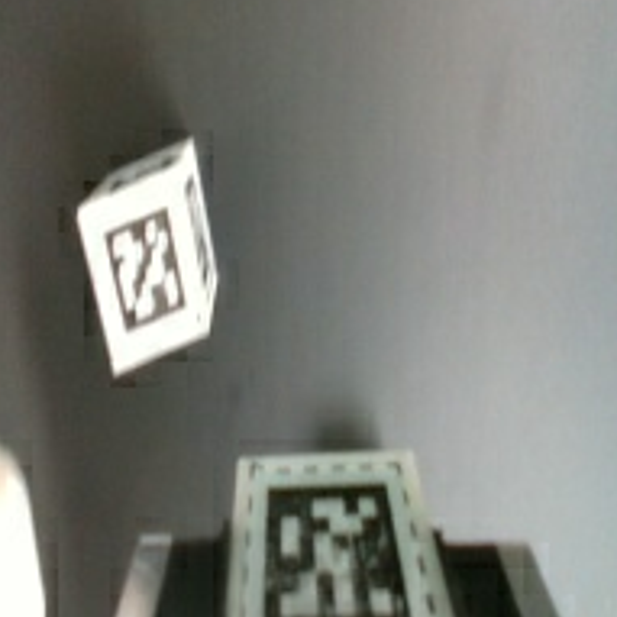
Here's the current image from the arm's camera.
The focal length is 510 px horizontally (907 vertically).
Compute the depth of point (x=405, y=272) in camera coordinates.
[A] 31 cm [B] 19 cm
B
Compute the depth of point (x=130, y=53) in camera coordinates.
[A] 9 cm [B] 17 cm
B
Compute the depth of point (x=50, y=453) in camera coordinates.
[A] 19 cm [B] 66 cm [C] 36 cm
A
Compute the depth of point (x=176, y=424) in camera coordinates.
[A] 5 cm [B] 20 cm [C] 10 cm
B
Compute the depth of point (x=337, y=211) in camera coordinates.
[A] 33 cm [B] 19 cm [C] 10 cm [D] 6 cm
B
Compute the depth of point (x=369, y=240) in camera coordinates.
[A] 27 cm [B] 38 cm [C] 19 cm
C
